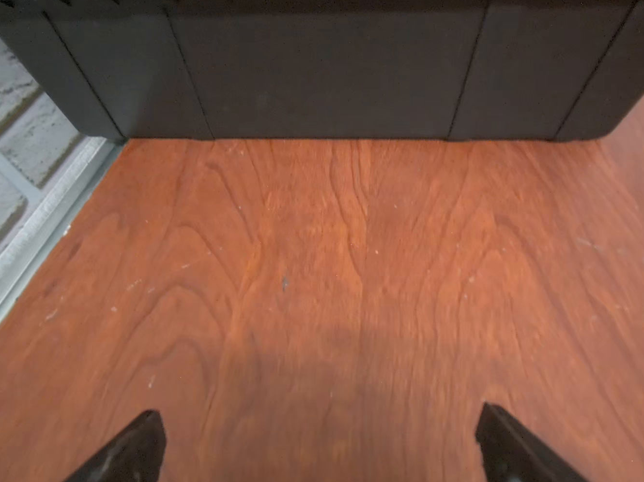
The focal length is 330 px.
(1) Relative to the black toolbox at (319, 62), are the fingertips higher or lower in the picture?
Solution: In the picture, the fingertips appear lower than the black toolbox at (319, 62).
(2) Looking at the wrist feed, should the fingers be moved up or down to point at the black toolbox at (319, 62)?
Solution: The gripper should go up.
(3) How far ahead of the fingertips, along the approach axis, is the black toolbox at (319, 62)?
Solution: Approx. 15.8 cm.
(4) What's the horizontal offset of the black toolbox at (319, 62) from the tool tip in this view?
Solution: 0.3 cm to the left to line up with the black toolbox at (319, 62).
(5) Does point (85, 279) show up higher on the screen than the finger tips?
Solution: Yes.
